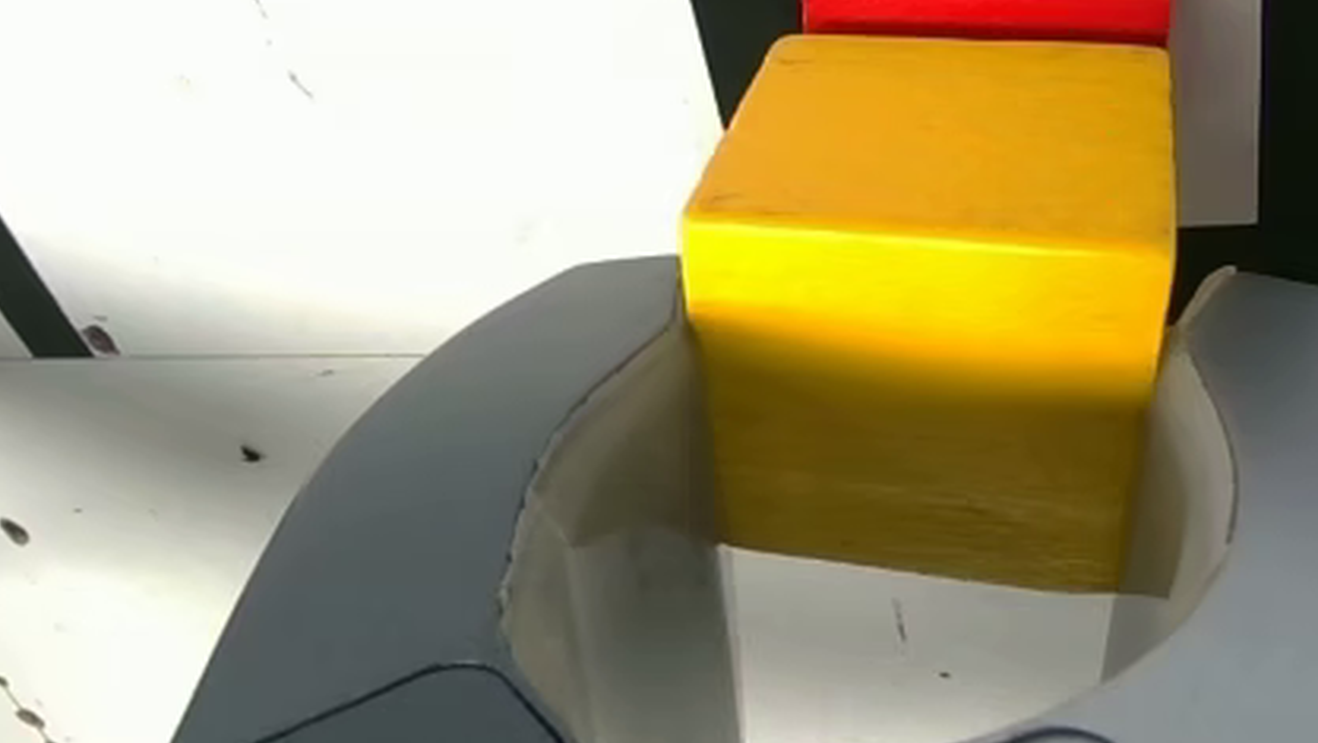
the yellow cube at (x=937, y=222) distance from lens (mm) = 98
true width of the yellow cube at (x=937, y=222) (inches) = 1.5
